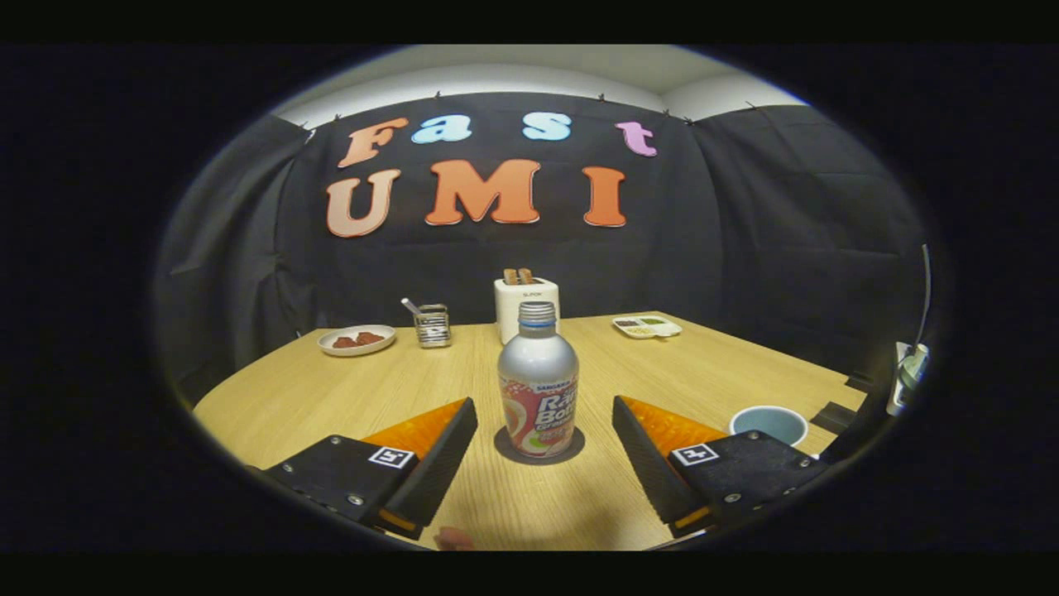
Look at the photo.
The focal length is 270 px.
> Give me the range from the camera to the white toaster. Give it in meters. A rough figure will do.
Approximately 0.52 m.
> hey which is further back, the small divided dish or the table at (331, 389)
The small divided dish.
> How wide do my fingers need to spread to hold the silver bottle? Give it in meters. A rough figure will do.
Approximately 0.06 m.
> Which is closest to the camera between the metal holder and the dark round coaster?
The dark round coaster.
